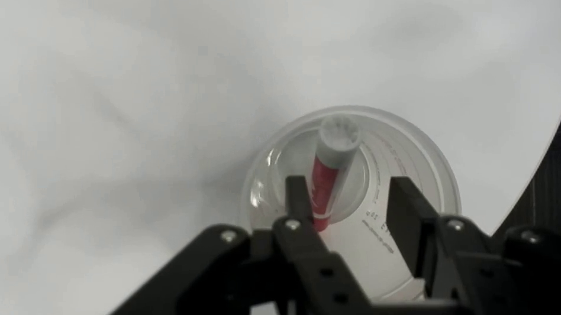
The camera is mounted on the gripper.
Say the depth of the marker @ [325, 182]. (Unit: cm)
I'd say 20.4 cm.
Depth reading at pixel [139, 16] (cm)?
Maybe 27.6 cm.
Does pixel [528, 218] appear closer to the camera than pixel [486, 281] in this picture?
No.
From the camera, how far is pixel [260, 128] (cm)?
Depth: 28.7 cm.
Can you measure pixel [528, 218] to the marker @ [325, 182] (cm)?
They're about 103.3 cm apart.
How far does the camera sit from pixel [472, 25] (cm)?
Roughly 28.4 cm from the viewpoint.
